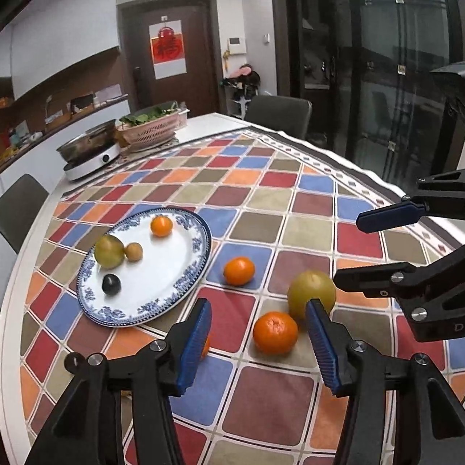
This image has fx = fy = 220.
Is the yellow fruit seen at 312,284 farther from the right or left edge of the photo? left
Which way should the gripper drift, right or left, to bump into the yellow fruit seen at 312,284? right
